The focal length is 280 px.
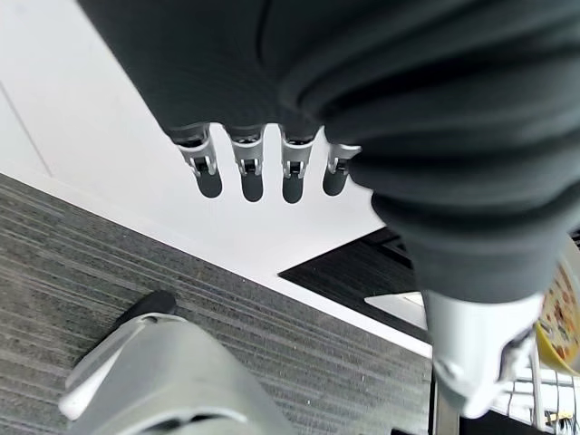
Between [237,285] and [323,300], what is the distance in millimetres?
230

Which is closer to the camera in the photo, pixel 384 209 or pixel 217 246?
pixel 384 209

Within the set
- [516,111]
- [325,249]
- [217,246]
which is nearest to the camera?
[516,111]

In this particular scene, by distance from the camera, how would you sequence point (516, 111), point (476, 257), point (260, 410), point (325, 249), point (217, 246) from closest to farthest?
point (516, 111) < point (476, 257) < point (260, 410) < point (325, 249) < point (217, 246)

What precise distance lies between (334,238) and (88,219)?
18.72 inches

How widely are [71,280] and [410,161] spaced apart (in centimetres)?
64.1

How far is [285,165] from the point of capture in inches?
6.79

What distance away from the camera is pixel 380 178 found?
0.241 ft

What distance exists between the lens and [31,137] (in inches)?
17.04

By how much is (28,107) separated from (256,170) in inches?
15.57

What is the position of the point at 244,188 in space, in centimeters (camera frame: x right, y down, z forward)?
(-3.5, -3.1, 19.3)

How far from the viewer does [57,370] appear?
496 mm

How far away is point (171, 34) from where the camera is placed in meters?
0.060

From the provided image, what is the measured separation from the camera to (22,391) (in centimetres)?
47.4

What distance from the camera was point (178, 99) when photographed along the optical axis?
8.2 centimetres

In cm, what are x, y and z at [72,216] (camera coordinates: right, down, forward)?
(-42.3, -3.6, 54.2)

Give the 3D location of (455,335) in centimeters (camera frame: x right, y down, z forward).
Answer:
(5.1, 3.2, 9.0)

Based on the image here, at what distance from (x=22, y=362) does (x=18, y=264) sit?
0.557 ft

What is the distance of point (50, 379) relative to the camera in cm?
49.1

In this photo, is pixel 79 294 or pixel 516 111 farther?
pixel 79 294

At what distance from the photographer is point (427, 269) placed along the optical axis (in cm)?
8.0

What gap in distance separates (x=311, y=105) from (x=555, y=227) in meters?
0.060
